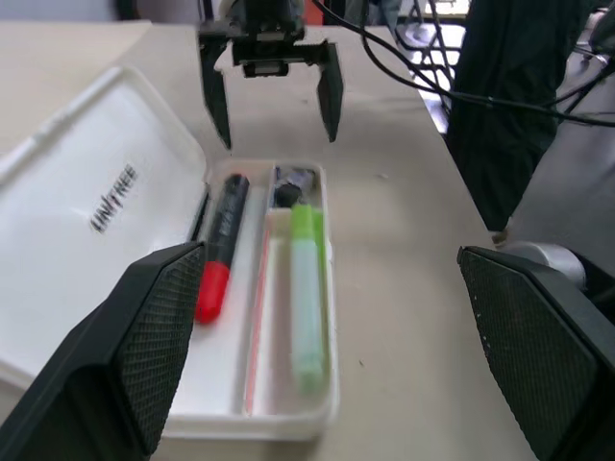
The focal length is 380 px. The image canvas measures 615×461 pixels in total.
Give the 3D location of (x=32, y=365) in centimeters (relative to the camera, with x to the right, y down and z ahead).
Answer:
(-9.2, 4.5, 12.4)

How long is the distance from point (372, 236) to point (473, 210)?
0.082 m

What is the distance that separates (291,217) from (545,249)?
0.958 ft

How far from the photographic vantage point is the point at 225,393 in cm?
16.8

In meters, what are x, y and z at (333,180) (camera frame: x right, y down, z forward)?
(0.022, -0.041, 0.298)

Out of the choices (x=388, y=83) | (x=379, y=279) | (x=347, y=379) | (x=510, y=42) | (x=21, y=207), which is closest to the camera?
(x=21, y=207)

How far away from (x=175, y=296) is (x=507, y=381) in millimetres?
72

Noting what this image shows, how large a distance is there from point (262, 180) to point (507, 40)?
0.859 meters

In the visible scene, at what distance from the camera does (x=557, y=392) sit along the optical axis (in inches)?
2.53

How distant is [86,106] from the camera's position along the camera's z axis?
0.638ft

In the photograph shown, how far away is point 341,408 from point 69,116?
7.34 inches

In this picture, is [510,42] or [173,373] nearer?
[173,373]

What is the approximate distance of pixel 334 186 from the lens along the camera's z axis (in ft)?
0.957

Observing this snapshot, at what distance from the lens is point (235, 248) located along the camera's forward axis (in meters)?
0.236

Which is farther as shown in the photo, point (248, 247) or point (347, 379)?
point (248, 247)

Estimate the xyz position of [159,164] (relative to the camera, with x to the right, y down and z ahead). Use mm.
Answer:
(-93, -42, 239)

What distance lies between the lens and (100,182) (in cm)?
18.9

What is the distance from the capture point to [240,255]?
0.232 metres

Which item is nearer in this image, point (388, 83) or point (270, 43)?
point (270, 43)

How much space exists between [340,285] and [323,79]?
15.7cm

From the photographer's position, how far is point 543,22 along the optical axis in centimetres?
83.7

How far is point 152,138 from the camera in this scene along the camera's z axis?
0.241 metres

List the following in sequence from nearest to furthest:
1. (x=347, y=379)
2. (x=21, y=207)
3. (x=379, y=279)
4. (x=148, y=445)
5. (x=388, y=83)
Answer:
(x=148, y=445)
(x=21, y=207)
(x=347, y=379)
(x=379, y=279)
(x=388, y=83)
